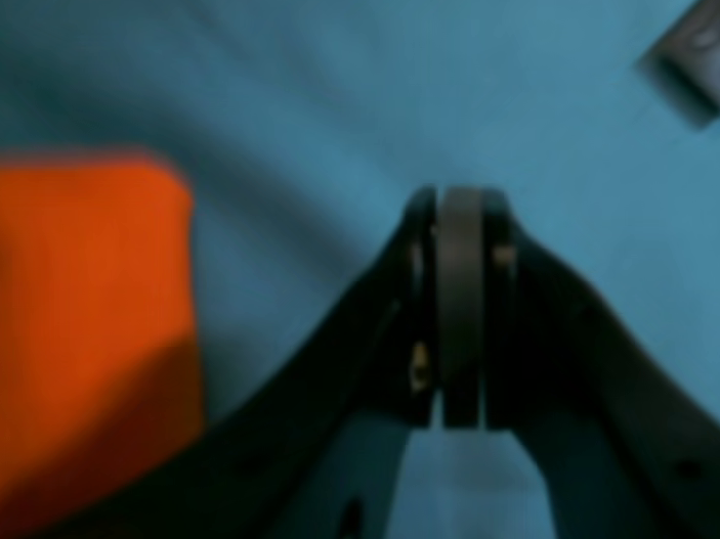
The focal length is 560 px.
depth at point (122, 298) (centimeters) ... 20.1
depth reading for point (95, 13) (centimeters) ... 22.0
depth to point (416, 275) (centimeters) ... 9.3
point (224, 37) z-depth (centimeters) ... 21.6
